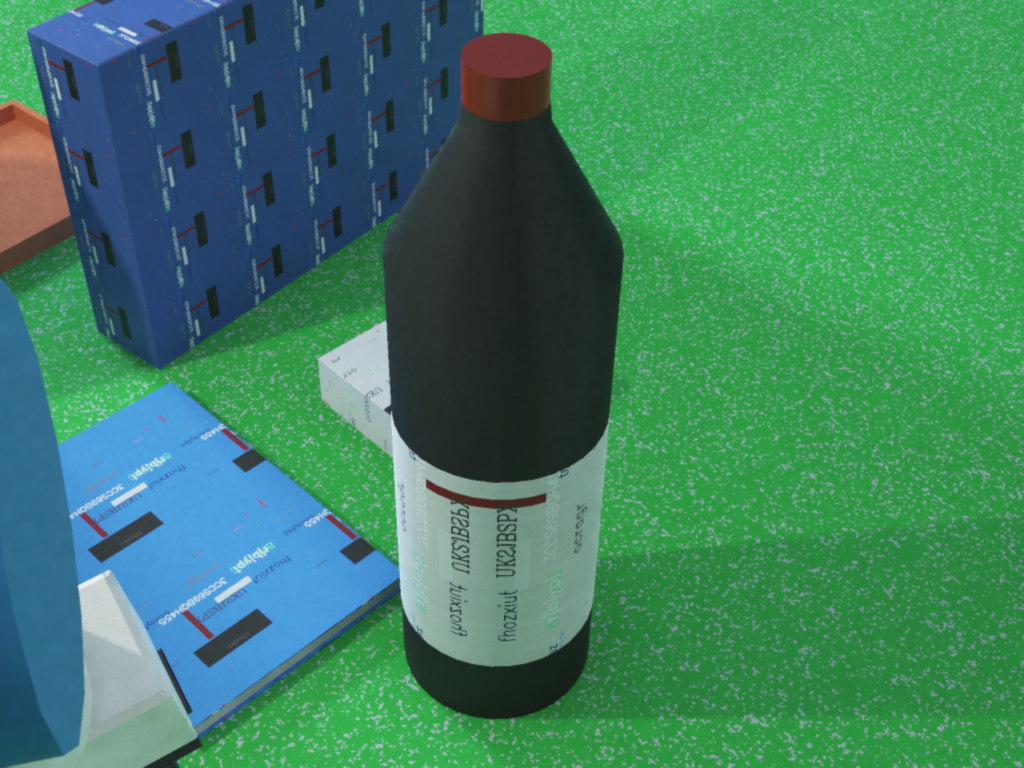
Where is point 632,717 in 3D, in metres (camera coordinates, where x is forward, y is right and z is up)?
(0.632, 0.055, -0.152)

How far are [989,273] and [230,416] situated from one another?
48.2cm

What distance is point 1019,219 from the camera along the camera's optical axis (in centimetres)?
92.8

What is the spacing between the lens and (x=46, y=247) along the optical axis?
2.897 feet

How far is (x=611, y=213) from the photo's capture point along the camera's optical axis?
925 millimetres

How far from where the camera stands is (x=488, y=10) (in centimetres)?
113.4

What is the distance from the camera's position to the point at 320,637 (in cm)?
65.4

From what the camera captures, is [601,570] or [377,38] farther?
[377,38]

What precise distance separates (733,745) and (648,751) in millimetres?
39

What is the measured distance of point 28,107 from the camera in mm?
982

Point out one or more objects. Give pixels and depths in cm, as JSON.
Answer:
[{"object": "box", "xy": [237, 144], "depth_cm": 77.0}]

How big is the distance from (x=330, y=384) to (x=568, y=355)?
0.981 ft

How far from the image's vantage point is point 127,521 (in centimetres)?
70.0

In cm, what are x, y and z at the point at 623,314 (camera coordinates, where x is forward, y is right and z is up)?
(84.6, 6.8, 4.2)

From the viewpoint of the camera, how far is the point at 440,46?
34.61 inches

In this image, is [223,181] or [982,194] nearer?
[223,181]

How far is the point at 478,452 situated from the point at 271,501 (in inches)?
8.97
